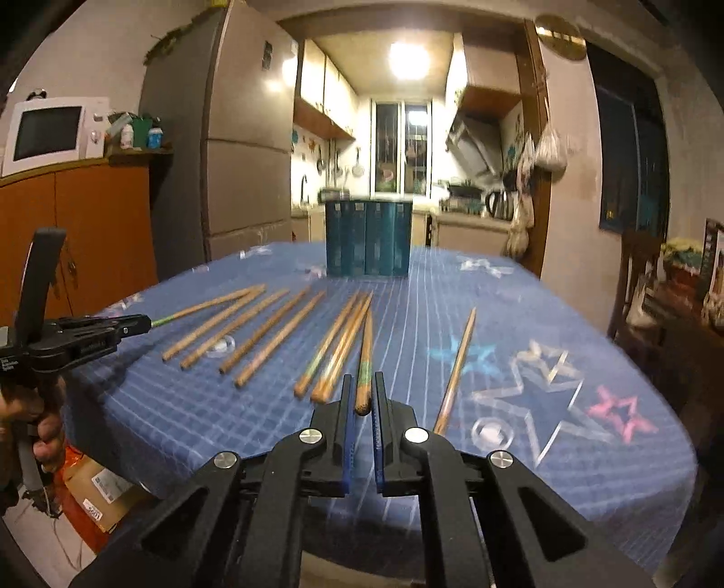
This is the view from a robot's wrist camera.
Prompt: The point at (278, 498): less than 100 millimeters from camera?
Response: yes

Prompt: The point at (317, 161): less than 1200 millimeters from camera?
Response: no

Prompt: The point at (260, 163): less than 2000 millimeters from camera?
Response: yes

